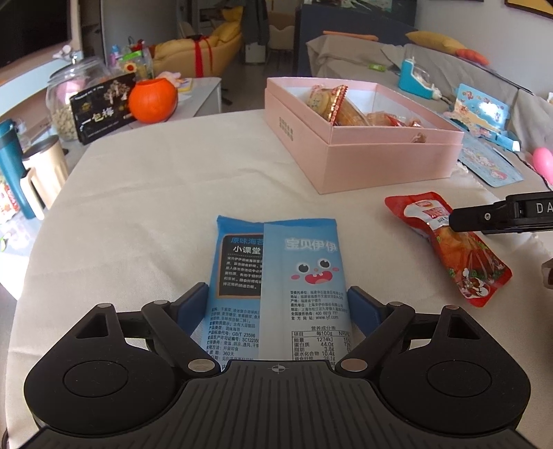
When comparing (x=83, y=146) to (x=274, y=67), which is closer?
(x=83, y=146)

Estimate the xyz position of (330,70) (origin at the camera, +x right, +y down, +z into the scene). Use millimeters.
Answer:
(337, -990, 1381)

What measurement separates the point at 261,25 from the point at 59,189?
1.889 metres

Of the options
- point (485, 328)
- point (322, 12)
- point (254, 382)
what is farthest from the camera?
point (322, 12)

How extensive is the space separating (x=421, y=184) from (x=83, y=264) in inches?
13.44

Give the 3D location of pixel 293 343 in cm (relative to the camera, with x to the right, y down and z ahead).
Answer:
(0.8, 5.8, 12.1)

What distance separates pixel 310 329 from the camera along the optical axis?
12.6cm

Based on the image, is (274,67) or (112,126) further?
(274,67)

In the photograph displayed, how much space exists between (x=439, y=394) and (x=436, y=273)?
0.156 m

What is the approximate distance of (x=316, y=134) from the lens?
0.707ft

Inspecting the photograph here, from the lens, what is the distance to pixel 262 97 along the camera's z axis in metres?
2.095

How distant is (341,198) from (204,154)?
0.533 feet

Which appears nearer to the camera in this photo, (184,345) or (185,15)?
(184,345)

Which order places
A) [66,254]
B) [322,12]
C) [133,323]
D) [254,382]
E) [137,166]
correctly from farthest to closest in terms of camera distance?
[322,12] → [137,166] → [66,254] → [133,323] → [254,382]

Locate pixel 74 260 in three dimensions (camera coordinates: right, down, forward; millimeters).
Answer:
(-168, 27, 164)

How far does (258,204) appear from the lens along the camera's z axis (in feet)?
0.725

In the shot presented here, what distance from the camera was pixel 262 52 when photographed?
11.007ft

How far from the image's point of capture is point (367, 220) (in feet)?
0.696

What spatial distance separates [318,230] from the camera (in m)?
0.175

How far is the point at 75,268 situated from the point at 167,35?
17.088 feet

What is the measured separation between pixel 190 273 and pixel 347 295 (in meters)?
0.103

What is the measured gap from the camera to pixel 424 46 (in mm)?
1185

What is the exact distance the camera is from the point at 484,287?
0.451ft
